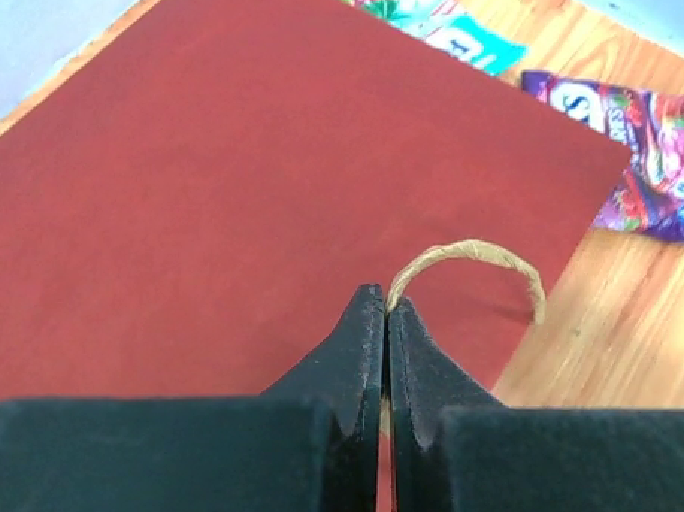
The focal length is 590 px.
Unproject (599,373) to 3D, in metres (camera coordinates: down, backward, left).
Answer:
(0.077, -0.370, -0.168)

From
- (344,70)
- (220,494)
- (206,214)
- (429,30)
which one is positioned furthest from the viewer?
(429,30)

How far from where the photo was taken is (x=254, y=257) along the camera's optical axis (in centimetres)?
25.2

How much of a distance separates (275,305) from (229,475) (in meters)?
0.212

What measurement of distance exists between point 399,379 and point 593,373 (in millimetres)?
325

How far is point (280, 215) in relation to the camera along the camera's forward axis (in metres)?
0.257

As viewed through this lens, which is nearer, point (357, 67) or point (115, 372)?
point (115, 372)

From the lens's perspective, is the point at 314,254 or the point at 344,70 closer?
the point at 314,254

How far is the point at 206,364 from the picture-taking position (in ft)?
0.781

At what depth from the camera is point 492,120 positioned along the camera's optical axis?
0.269 metres

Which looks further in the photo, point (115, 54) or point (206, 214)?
point (115, 54)

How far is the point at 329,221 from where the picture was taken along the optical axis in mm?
254

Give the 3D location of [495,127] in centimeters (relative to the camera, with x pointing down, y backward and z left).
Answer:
(-6.0, -26.8, -7.2)

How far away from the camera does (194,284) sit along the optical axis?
0.251 meters

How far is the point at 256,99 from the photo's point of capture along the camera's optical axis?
28.0cm

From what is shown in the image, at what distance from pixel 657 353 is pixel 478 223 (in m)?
0.212

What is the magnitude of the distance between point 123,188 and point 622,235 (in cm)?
33.0

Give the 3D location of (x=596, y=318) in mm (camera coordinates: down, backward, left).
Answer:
(42, -383, -172)

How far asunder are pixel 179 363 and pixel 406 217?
111 millimetres

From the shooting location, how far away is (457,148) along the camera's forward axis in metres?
0.263

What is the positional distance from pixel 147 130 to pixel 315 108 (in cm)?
8.0

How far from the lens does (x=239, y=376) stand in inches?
9.25

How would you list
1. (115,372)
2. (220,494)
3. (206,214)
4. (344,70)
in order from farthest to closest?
(344,70), (206,214), (115,372), (220,494)
